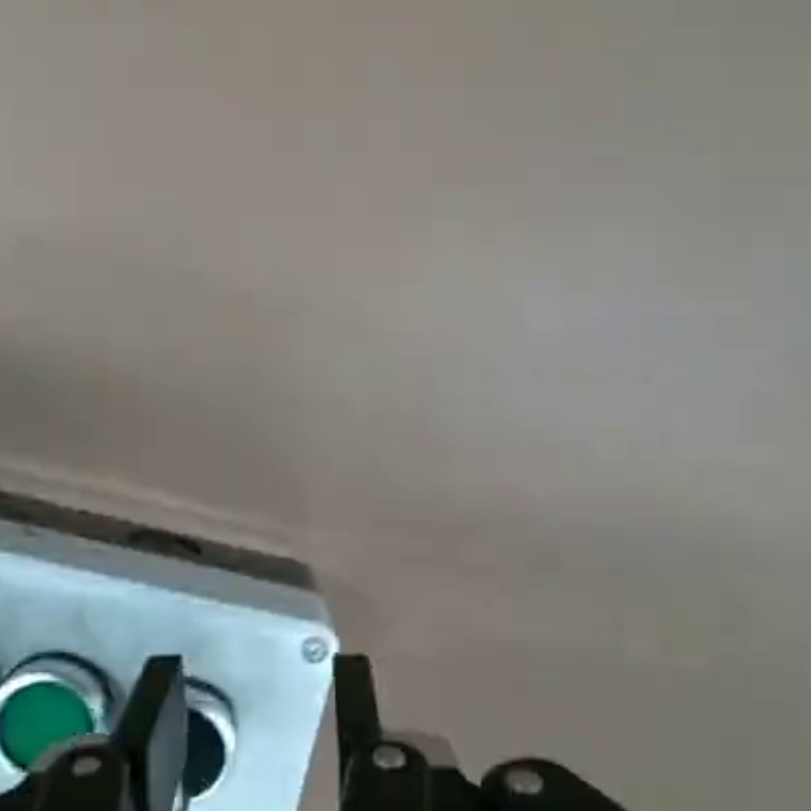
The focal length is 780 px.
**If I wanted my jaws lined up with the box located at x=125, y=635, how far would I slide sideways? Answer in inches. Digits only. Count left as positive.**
+1.5

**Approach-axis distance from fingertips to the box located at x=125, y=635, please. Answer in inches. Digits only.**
1.6

